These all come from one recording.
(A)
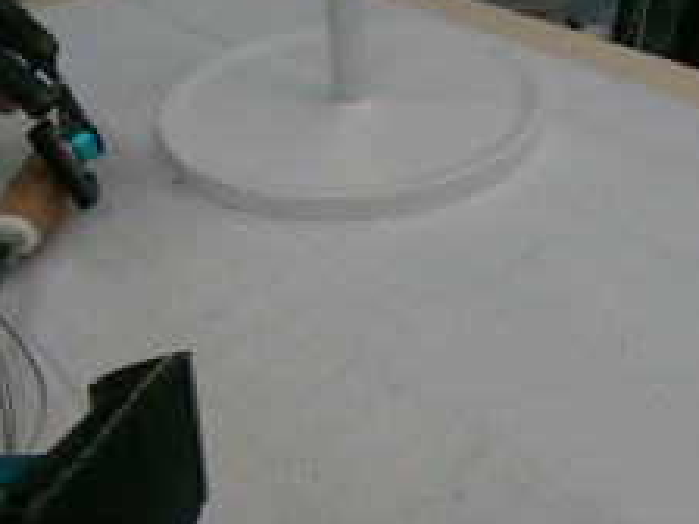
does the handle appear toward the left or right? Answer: left
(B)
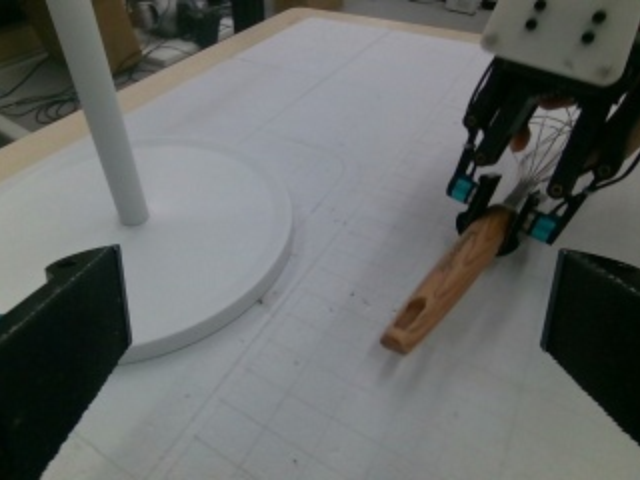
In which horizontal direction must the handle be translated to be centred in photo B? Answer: left
